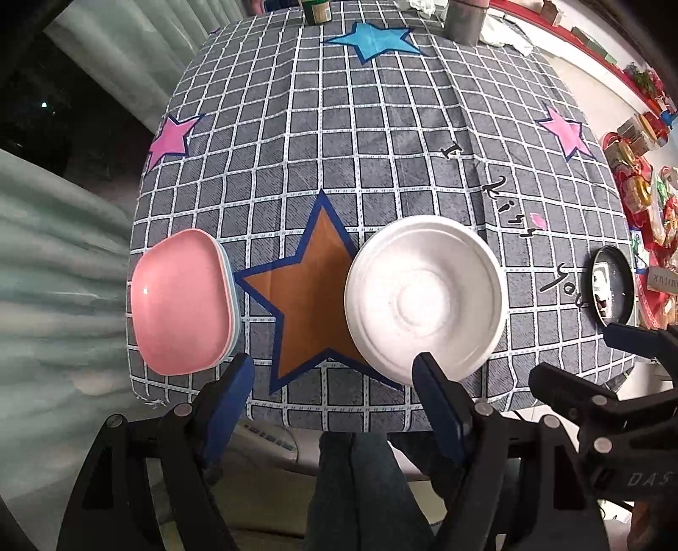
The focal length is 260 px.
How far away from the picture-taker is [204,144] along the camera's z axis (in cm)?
31.0

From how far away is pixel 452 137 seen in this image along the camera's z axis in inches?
10.52

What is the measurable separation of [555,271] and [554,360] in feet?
0.367

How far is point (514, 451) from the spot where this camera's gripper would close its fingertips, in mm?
95

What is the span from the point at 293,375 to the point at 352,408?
2.80 inches

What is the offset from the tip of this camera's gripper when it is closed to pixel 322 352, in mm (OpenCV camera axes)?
(-14, 31, 133)

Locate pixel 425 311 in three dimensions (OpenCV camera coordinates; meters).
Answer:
(0.089, 0.022, 0.250)

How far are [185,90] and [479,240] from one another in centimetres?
57.1

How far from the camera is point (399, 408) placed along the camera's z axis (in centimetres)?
24.9

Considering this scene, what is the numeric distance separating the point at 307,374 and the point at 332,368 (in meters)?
0.027

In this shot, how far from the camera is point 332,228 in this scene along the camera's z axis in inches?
10.91

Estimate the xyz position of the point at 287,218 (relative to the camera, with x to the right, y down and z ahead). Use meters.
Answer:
(-0.054, -0.080, 0.284)

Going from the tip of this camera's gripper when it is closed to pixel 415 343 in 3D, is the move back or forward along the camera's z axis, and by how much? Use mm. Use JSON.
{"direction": "forward", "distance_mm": 107}

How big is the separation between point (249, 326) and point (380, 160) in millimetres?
241

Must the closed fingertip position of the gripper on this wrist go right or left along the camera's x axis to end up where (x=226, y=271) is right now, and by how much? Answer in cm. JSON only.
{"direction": "left", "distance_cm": 11.8}

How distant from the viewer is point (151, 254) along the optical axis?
0.918 feet

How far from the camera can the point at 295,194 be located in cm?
28.5

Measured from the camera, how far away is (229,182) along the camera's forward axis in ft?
0.974

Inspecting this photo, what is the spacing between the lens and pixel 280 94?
0.300 m

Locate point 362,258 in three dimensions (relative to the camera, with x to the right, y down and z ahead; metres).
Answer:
(0.023, -0.026, 0.224)

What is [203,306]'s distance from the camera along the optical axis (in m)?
0.273

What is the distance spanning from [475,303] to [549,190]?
8.72 inches
